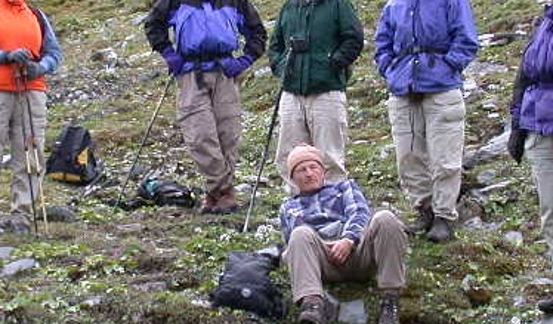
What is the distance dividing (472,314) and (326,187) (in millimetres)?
1682

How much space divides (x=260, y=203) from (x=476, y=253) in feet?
10.4

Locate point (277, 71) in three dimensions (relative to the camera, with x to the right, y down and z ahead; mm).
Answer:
(7, -929, 11163)

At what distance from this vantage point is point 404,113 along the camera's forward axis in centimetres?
1066

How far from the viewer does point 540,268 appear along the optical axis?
10165 millimetres

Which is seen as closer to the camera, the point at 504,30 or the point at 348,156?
the point at 348,156

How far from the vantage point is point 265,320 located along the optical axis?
30.0 ft

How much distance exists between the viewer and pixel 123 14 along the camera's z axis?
2639cm

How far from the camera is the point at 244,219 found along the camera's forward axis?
1195 centimetres

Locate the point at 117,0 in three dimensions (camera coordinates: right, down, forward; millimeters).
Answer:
(-4104, -4167, 27747)

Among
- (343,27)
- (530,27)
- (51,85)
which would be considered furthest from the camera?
(51,85)

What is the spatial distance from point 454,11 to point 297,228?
8.96 feet

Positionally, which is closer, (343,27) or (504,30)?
(343,27)

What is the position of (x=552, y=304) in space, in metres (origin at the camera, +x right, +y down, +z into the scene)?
(2.12, 1.09, 8.51)

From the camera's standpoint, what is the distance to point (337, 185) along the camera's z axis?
9.77 meters

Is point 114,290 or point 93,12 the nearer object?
point 114,290

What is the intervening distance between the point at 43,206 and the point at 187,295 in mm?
2759

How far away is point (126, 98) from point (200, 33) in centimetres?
798

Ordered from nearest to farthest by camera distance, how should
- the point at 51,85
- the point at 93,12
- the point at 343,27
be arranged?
the point at 343,27
the point at 51,85
the point at 93,12

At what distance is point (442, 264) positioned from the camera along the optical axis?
10.1 meters

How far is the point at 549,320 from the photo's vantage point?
28.2ft

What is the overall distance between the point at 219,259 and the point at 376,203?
260 centimetres

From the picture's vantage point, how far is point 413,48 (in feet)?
34.2
